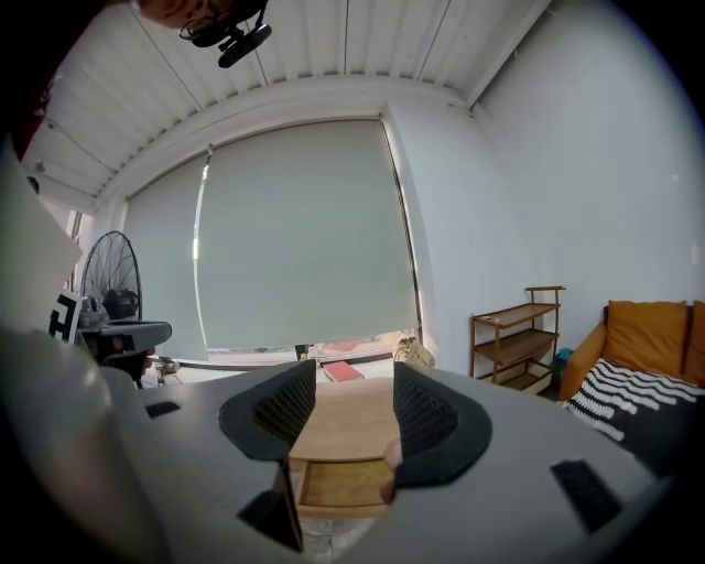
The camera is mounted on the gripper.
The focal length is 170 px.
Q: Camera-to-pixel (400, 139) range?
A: 1084 mm
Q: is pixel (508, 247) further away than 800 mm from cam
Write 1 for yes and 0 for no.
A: 1
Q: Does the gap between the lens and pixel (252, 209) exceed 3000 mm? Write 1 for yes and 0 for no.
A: 0
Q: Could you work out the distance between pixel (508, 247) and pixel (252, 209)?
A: 2113 mm
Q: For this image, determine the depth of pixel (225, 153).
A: 1150 mm
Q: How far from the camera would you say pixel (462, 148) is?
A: 1113 mm
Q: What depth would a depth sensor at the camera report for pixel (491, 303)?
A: 1051 mm
